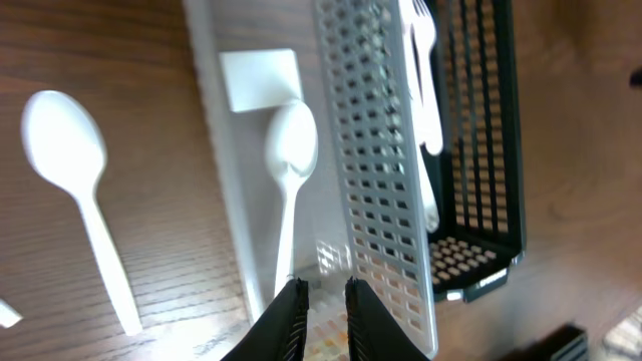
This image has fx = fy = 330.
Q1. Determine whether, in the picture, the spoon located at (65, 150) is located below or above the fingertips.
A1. Above

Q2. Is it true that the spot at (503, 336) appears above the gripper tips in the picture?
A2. No

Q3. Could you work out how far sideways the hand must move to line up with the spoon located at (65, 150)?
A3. 16.5 cm left

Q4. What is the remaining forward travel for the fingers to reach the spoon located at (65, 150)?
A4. About 12.3 cm

